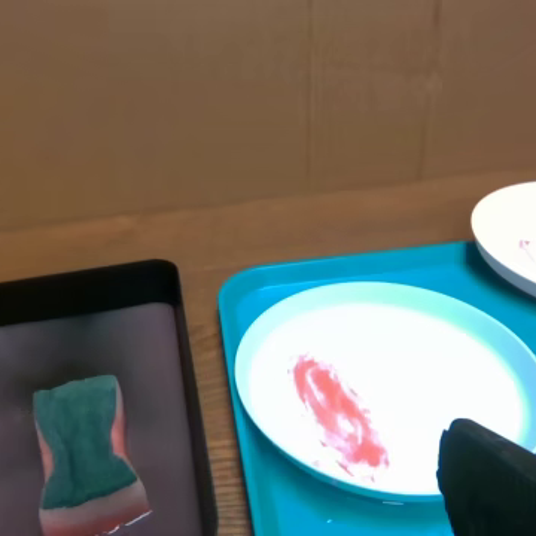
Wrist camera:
Is there more horizontal room between the small black rectangular plastic tray located at <49, 329> and the left edge of the photo than between it and the right edge?
=> no
Is the round white plastic plate located at <374, 359> less or more of a hazard to an arm working on the right side of the view than to one on the left?
=> more
Would turning the camera left reduce the error in centring the sponge?
=> yes
In the camera's view, would moving the gripper a little to the right bring it sideways nearer to the sponge?
=> no
